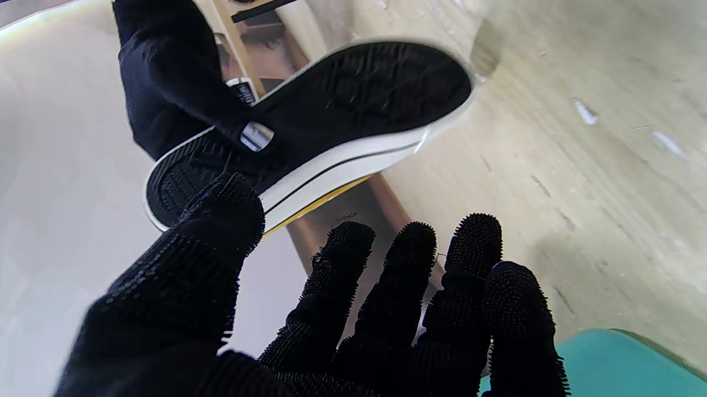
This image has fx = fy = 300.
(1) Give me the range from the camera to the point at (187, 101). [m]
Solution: 0.157 m
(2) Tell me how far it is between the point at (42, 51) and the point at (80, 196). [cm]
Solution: 38.4 cm
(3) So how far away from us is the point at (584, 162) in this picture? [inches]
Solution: 7.3 in
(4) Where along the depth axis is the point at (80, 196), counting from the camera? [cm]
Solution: 56.5 cm
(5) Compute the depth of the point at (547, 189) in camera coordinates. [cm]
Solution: 22.4 cm
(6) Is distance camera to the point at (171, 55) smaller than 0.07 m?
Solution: No
